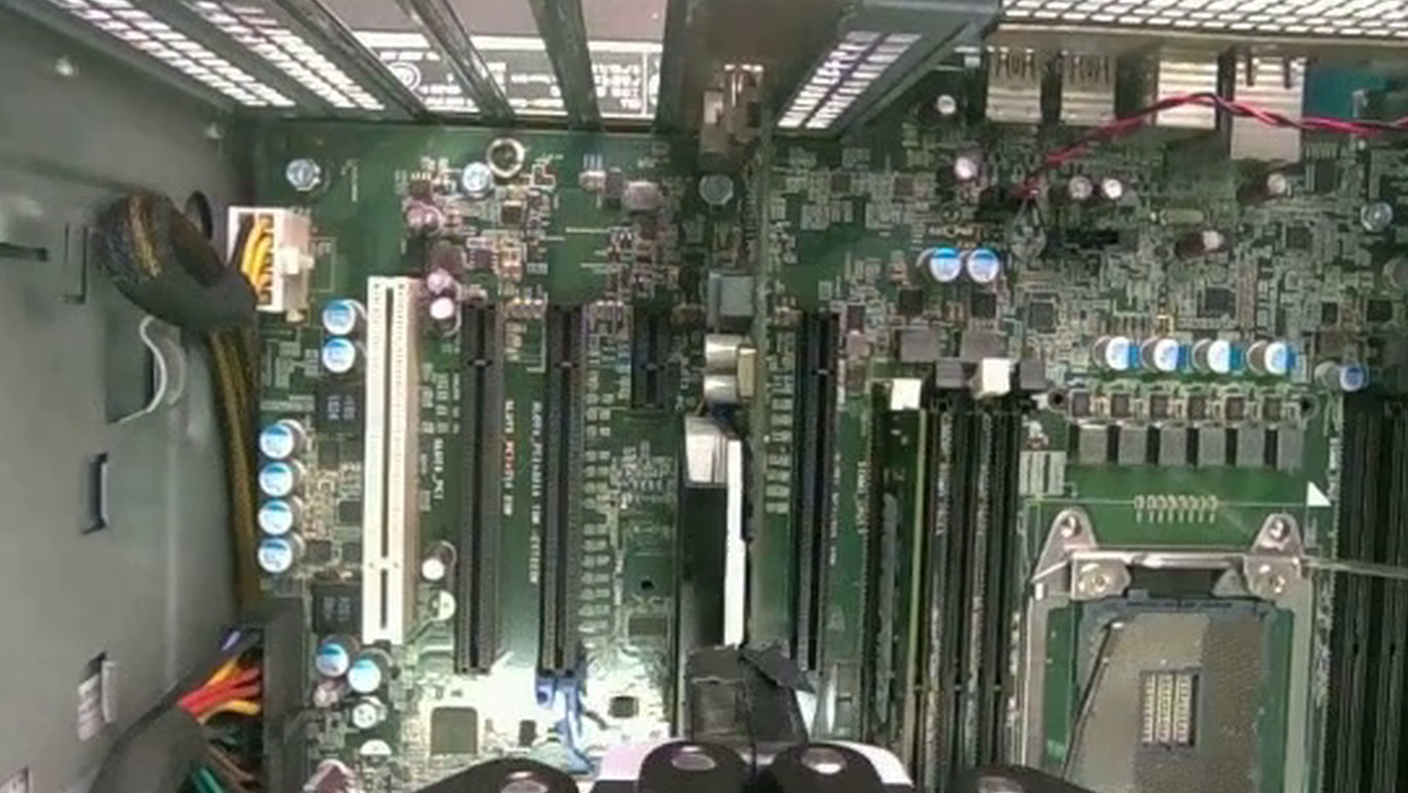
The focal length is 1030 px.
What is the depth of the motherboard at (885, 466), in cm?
25.9
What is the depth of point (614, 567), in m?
0.255
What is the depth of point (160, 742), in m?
0.196
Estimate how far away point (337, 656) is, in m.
0.246
